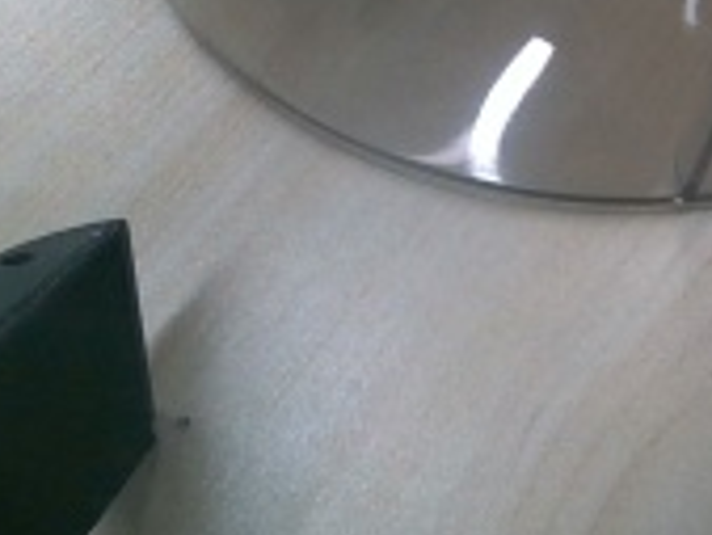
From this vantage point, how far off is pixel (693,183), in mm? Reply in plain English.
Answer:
Pixel (693,183) sits about 106 millimetres away.
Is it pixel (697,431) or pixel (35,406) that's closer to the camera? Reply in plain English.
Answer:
Pixel (35,406), by the look of it.
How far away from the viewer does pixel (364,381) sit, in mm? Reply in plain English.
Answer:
Around 103 millimetres.
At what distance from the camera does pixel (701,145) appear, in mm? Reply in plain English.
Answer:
I'd say 109 millimetres.
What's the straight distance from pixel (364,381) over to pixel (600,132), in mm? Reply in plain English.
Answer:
The distance is about 42 millimetres.
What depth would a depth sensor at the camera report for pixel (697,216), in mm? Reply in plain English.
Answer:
Depth: 106 millimetres.
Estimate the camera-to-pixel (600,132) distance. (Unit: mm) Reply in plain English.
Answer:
111 millimetres.
